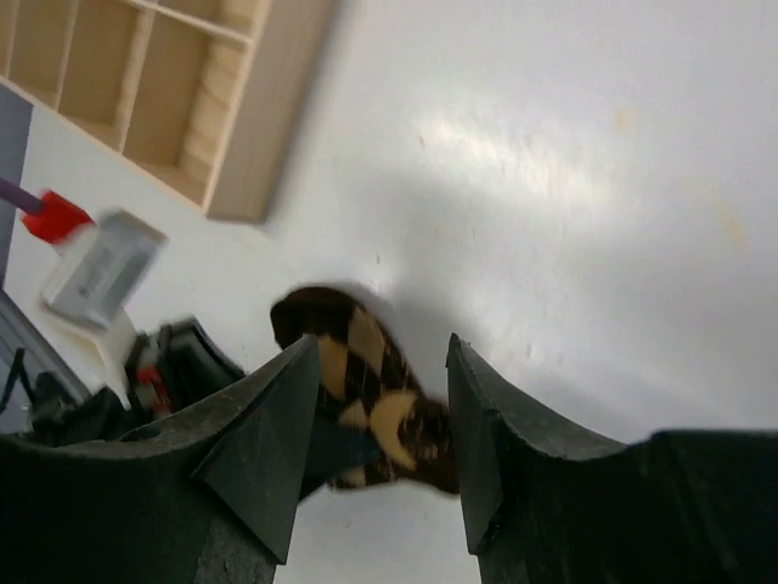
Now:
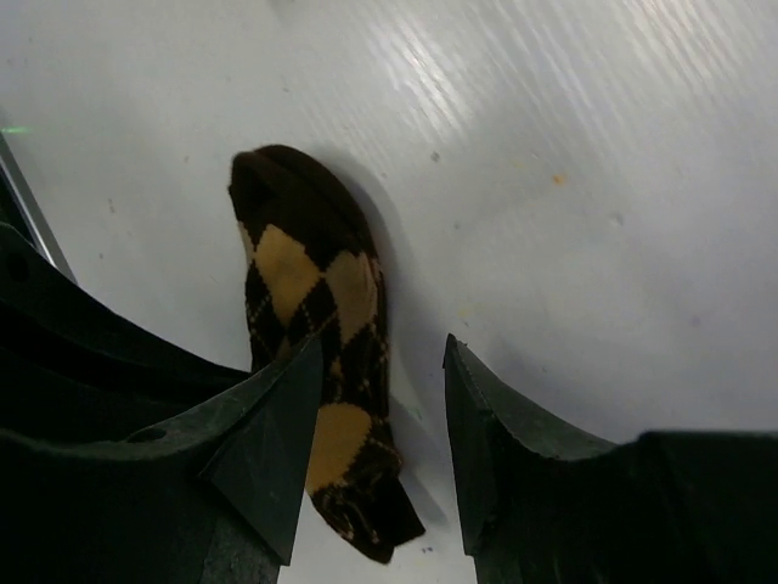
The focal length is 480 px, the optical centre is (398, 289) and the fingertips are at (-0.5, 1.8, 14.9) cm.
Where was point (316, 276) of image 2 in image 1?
[345, 351]
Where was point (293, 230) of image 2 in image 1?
[319, 328]
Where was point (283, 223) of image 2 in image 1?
[311, 326]
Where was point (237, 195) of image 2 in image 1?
[278, 329]
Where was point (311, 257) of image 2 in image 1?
[334, 344]
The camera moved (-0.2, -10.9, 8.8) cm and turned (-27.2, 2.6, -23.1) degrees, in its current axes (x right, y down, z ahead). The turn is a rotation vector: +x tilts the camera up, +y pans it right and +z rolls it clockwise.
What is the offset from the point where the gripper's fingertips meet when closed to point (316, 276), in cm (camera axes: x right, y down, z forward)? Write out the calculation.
Match in image 1: (345, 351)
Lens distortion: small
Corrected for the turn = (345, 351) rotated by (27.2, -2.6, 23.1) degrees = (346, 89)
Disparity in y = 89 - 276 = -187 px
Pixels from centre = 89 - 289 = -200 px
Depth = (focal length · move down - pixels from centre · move ahead) / disparity = (480 · (-10.9) - (-200) · 8.8) / (-187) = (-5232 - (-1760)) / (-187) = -3472 / (-187) = 18.6 cm
Right of the camera = (x - centre x) · depth / focal length = (316 - 398) · 18.6 / 480 = -3.2 cm
Down from the camera = (y - centre y) · depth / focal length = (276 - 289) · 18.6 / 480 = -0.5 cm
From the fingertips = (right, down, depth) - fingertips = (-3.2, -0.5, 18.6) - (-0.5, 1.8, 14.9) = (-2.7, -2.3, 3.7) cm
If I closed now, would that point be between the fingertips? no
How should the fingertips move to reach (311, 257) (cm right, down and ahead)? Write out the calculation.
Match in image 1: (334, 344)
Lens distortion: small
Corrected for the turn = (334, 344) rotated by (27.2, -2.6, 23.1) degrees = (337, 76)
Disparity in y = 76 - 257 = -181 px
Pixels from centre = 76 - 289 = -213 px
Depth = (focal length · move down - pixels from centre · move ahead) / disparity = (480 · (-10.9) - (-213) · 8.8) / (-181) = (-5232 - (-1874.4)) / (-181) = -3357.6 / (-181) = 18.6 cm
Right of the camera = (x - centre x) · depth / focal length = (311 - 398) · 18.6 / 480 = -3.4 cm
Down from the camera = (y - centre y) · depth / focal length = (257 - 289) · 18.6 / 480 = -1.2 cm
From the fingertips = (right, down, depth) - fingertips = (-3.4, -1.2, 18.6) - (-0.5, 1.8, 14.9) = (-2.9, -3.0, 3.7) cm
If I closed now, would that point be between the fingertips? no
